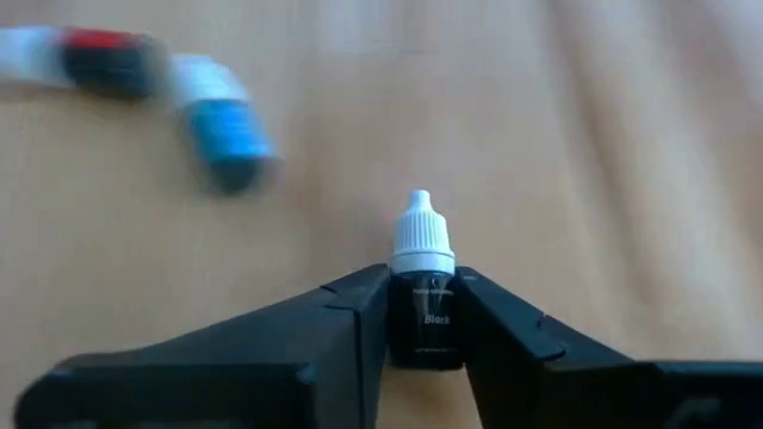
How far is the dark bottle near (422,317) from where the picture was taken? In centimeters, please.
9.1 centimeters
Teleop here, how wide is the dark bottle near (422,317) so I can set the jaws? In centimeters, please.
1.5 centimeters
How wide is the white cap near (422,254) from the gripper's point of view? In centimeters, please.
1.3 centimeters
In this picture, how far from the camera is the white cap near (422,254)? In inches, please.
3.8 inches
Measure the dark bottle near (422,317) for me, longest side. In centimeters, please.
4.6 centimeters
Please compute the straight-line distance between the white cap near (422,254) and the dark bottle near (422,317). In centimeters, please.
1.5 centimeters
